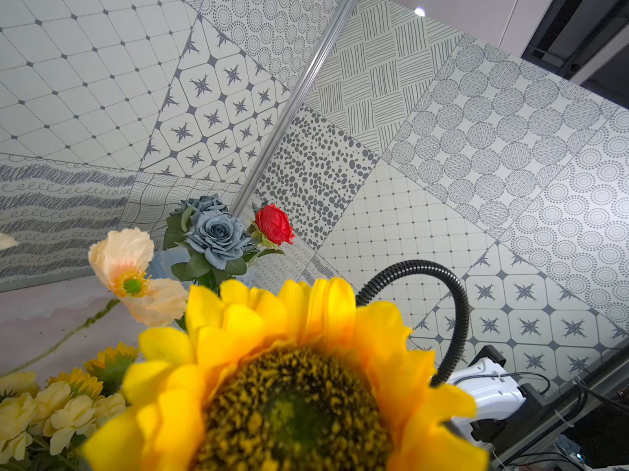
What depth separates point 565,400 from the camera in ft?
2.094

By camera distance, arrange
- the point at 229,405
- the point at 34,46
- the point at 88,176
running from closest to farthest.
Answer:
the point at 229,405 < the point at 34,46 < the point at 88,176

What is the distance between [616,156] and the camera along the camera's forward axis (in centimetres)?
57.0

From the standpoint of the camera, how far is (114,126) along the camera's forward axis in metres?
0.497

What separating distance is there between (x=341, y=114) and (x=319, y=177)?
0.189m

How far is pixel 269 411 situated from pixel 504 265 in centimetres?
76.1

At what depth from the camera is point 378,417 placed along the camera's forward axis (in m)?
0.080

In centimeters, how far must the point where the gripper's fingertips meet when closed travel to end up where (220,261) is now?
31.9

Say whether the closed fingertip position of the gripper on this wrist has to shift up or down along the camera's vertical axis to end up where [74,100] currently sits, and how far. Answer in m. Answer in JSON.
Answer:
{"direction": "up", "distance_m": 0.262}

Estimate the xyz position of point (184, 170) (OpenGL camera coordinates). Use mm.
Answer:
(-349, 164, -691)

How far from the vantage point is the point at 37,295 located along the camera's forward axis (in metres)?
0.519

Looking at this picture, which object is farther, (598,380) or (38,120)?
(598,380)

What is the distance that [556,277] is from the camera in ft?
2.072

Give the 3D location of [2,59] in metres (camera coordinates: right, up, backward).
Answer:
(-0.426, 0.226, -0.339)

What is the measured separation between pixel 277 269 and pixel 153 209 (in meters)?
0.427

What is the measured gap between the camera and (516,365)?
0.682 metres

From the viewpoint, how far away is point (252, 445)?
70 mm

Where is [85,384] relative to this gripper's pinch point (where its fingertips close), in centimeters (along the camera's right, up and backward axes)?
(-34.5, -16.4, -29.7)

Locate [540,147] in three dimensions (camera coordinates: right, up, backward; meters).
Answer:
(0.511, 0.188, -0.615)

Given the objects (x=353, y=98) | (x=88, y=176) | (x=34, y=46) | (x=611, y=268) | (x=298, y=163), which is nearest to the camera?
(x=34, y=46)

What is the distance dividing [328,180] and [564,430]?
0.810 metres

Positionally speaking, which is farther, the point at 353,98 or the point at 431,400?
the point at 353,98

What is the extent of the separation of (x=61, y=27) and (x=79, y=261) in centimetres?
46.8

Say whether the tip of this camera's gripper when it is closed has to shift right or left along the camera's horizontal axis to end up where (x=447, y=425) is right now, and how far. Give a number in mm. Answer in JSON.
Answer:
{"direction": "right", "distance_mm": 188}

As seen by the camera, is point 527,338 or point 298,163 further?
point 298,163

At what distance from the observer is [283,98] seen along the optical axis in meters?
0.822

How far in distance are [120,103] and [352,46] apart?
2.066 ft
